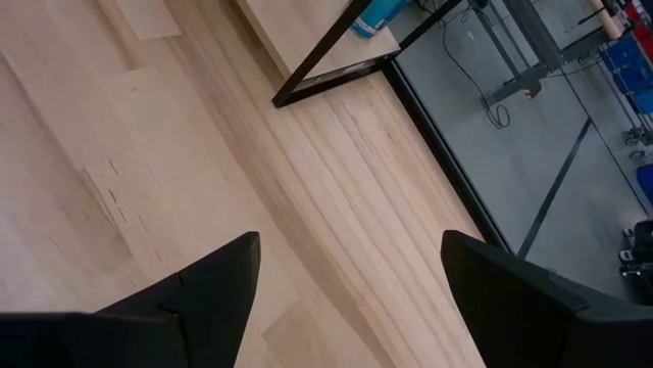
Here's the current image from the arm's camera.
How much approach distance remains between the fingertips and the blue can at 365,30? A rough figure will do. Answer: 0.33 m
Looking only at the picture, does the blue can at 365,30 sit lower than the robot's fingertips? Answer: No
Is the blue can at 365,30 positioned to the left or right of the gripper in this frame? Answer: Right
